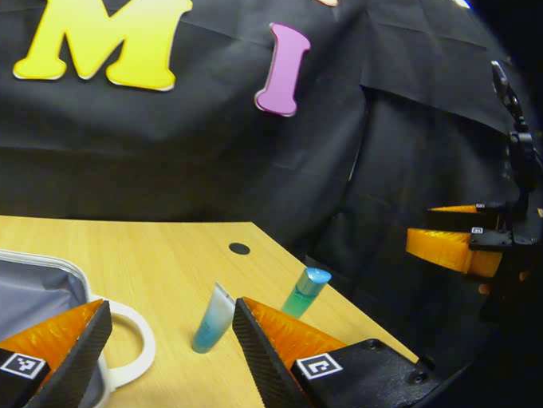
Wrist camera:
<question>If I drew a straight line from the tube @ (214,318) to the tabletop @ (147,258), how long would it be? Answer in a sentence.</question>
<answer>The vector from the tube @ (214,318) to the tabletop @ (147,258) has a length of 25.1 centimeters.</answer>
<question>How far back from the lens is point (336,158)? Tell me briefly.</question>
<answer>Looking through the camera, point (336,158) is about 84.1 centimeters away.</answer>
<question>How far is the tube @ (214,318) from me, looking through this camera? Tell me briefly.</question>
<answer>The depth of the tube @ (214,318) is 24.1 centimeters.</answer>
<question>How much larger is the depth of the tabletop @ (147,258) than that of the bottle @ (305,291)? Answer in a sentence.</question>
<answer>The tabletop @ (147,258) sits deeper in the scene than the bottle @ (305,291), by 10.0 centimeters.</answer>
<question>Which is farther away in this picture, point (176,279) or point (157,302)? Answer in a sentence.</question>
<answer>In terms of distance to the camera, between point (176,279) and point (157,302) the larger belongs to point (176,279).</answer>
